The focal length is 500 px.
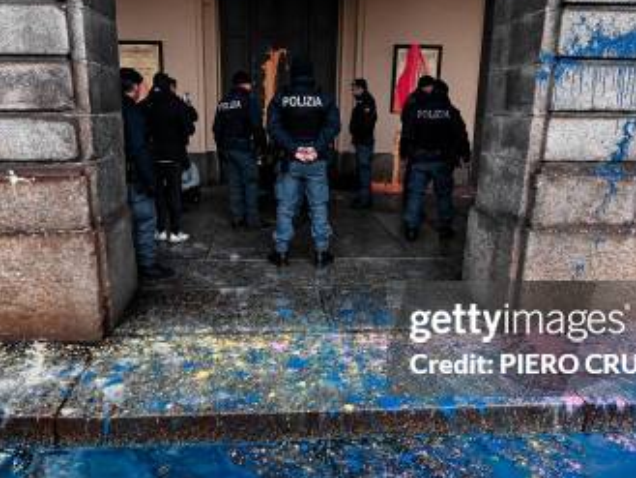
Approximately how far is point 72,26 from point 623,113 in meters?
4.03

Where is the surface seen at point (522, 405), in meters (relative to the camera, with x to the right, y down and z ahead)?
(1.23, 1.00, 3.24)

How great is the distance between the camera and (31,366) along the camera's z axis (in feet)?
10.9

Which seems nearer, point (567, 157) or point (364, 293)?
point (567, 157)

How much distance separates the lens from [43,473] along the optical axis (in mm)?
2699

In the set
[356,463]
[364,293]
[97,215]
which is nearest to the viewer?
[356,463]

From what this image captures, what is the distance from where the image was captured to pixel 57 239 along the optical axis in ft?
11.4

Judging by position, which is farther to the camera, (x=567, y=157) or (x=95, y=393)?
(x=567, y=157)

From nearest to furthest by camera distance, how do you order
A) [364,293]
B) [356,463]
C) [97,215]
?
[356,463], [97,215], [364,293]

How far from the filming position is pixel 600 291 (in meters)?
4.18

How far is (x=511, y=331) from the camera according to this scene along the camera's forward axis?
4.13m

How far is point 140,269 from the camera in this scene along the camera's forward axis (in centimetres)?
501

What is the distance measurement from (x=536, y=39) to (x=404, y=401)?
2752mm

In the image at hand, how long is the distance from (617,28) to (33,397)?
15.3 feet

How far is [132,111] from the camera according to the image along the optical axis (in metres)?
4.60

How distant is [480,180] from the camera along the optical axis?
4619 mm

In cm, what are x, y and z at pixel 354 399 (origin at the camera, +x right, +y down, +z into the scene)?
(21, 97, 316)

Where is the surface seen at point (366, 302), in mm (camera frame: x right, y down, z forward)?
(398, 540, 4444)

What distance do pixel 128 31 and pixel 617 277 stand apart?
27.1ft

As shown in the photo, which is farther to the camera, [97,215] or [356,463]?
[97,215]

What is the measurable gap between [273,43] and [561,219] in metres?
6.98

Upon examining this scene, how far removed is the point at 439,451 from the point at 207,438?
1.35 m

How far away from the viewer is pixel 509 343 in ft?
13.0
